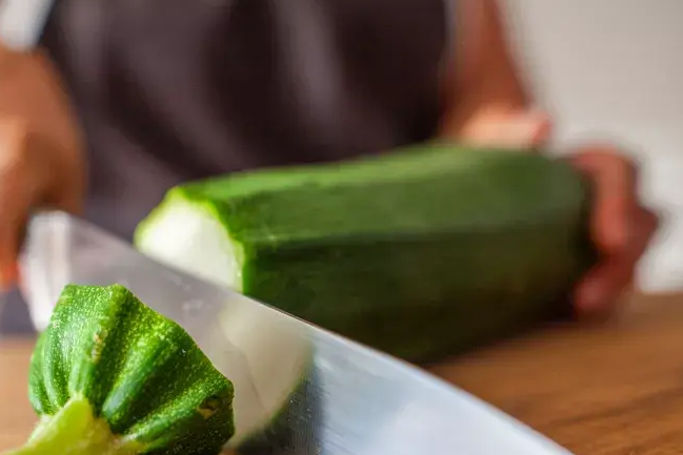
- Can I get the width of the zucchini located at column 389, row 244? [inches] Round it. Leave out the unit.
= 3
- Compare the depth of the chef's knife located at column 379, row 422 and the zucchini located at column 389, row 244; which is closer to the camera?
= chef's knife
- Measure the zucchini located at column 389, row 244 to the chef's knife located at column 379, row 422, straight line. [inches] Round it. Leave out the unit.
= 4
